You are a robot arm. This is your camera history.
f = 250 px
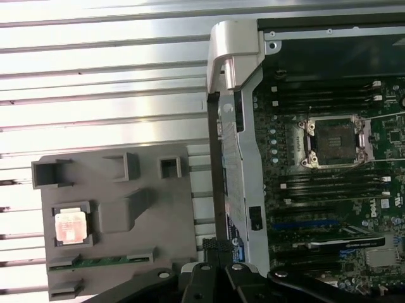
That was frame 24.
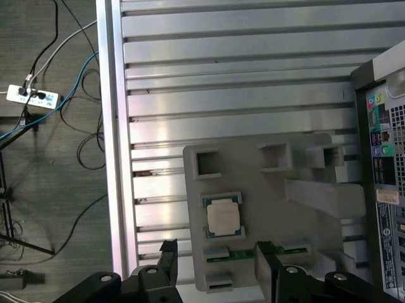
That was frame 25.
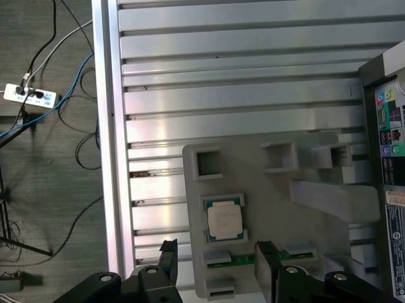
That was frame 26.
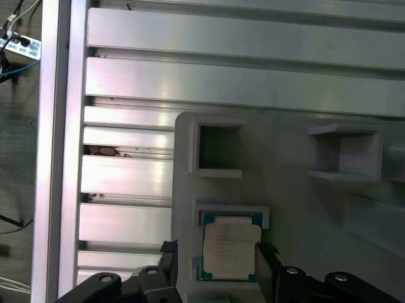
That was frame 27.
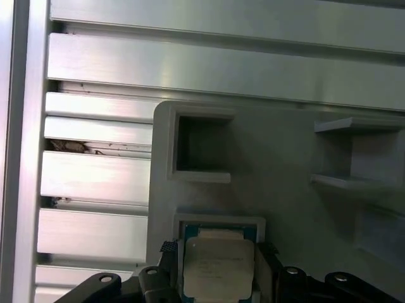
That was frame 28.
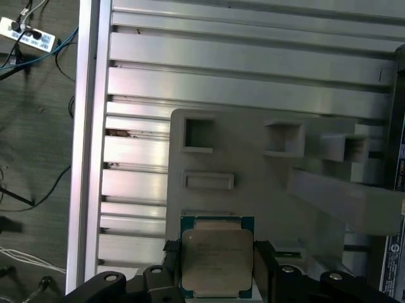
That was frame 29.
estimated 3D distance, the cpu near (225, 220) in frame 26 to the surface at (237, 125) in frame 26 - 129 mm.
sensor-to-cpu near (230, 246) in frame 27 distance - 187 mm.
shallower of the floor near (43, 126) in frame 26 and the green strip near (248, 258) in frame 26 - The green strip.
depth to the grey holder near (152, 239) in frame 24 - 364 mm.
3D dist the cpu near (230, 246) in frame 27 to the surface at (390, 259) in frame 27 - 141 mm.
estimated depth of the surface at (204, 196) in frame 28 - 166 mm.
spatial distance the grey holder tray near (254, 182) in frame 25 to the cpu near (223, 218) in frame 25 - 68 mm.
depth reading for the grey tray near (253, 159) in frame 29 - 291 mm.
